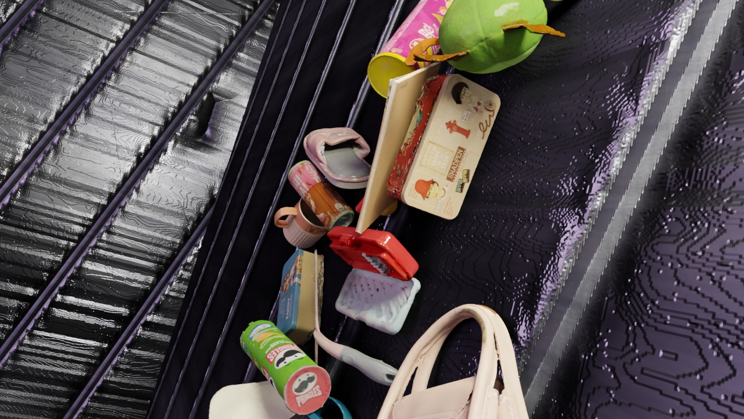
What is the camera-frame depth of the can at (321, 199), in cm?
98.8
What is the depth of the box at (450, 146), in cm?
68.0
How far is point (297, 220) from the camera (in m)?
1.018
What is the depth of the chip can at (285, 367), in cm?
84.5
